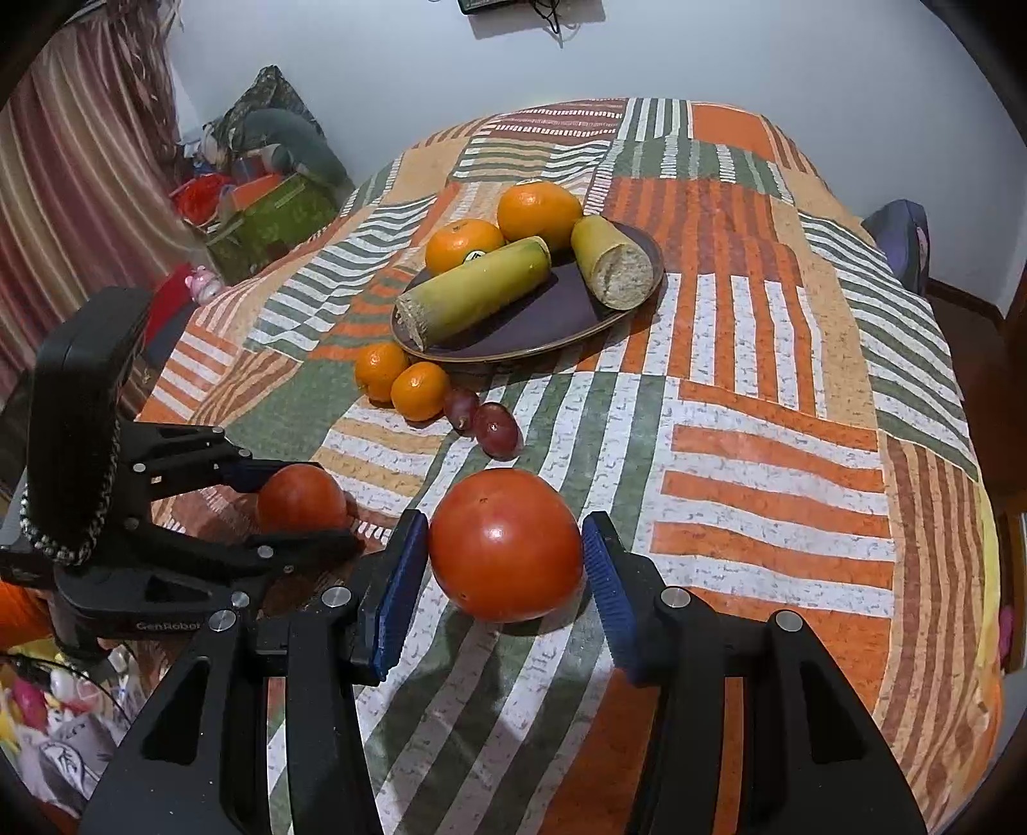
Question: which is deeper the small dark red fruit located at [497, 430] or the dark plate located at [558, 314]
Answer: The dark plate lies farther out.

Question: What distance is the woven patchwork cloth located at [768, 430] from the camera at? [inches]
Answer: Depth: 6.0 in.

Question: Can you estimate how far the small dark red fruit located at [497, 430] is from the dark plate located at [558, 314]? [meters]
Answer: They're about 0.101 m apart.

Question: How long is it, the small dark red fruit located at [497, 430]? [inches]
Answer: 1.1 in end to end.

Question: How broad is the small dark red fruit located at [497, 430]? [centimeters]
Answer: 1.9 cm wide.

